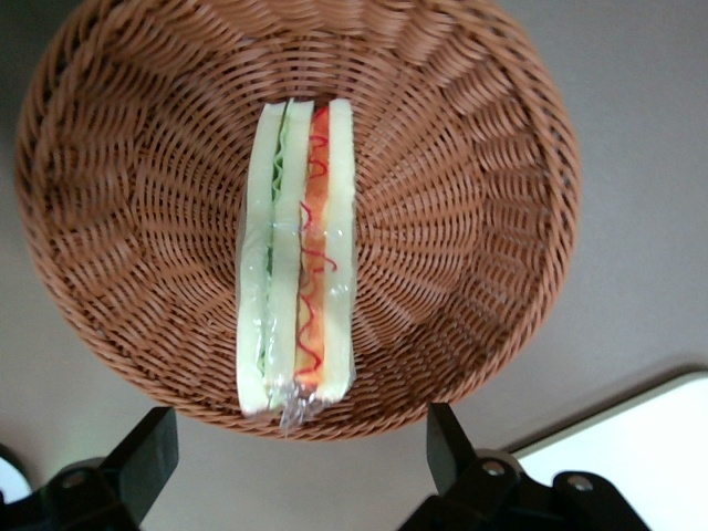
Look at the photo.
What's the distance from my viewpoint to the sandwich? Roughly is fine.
20cm.
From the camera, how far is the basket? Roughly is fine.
26cm.
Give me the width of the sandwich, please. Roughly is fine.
5cm.
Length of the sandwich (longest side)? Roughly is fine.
15cm.
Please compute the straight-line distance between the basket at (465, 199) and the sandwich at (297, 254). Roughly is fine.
12cm.
